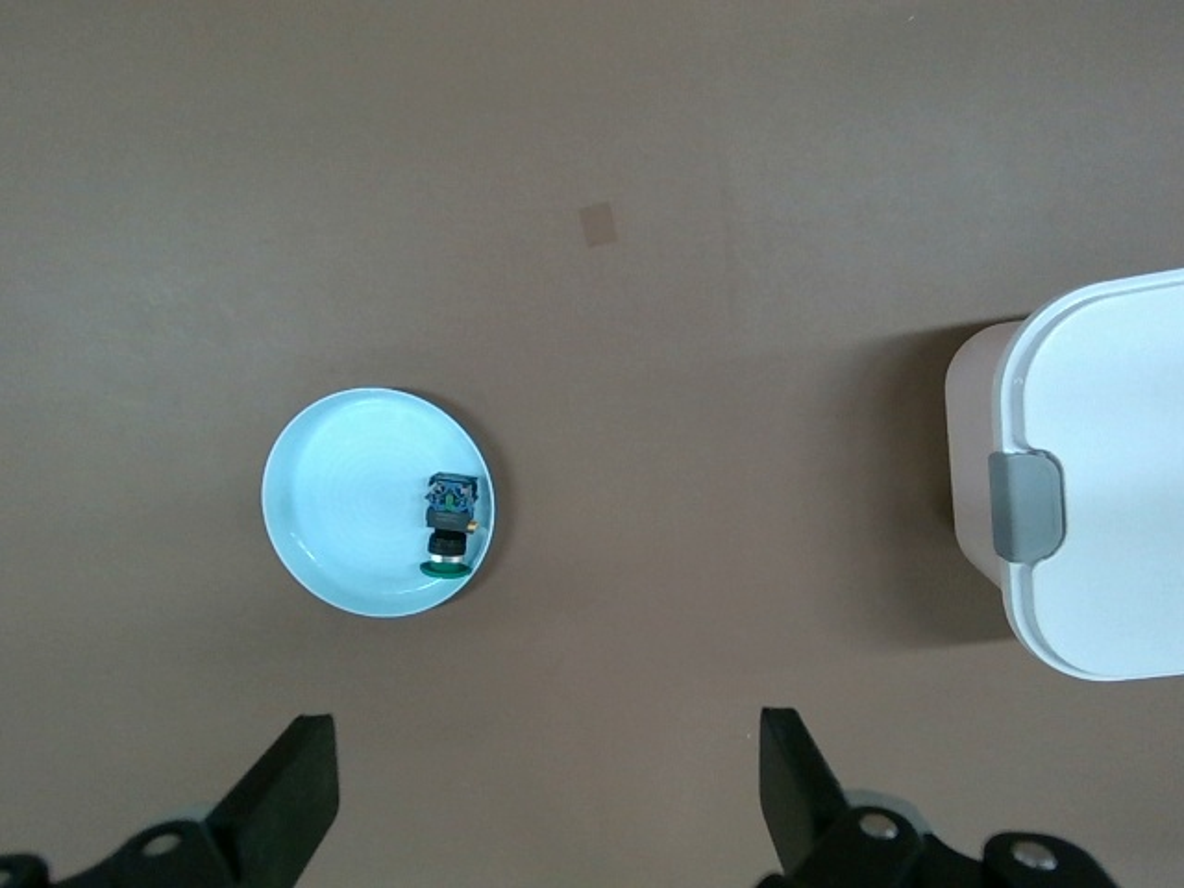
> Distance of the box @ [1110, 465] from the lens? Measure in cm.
39.8 centimeters.
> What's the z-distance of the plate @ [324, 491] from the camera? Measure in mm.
576 millimeters.
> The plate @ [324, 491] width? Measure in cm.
18.5 centimeters.
